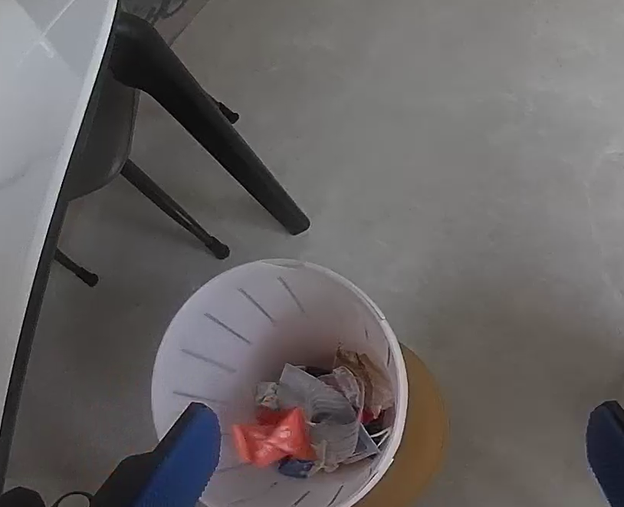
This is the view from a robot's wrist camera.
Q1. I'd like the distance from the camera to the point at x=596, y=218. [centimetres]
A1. ~89.2 cm.

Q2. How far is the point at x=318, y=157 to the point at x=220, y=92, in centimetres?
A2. ~44.4 cm.

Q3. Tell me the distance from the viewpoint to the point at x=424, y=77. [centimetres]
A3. ~117.0 cm.

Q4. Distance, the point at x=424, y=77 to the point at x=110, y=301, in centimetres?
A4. ~101.0 cm.

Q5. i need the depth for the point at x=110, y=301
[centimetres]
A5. ~117.2 cm.

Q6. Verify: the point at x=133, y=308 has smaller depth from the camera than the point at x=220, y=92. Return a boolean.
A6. True

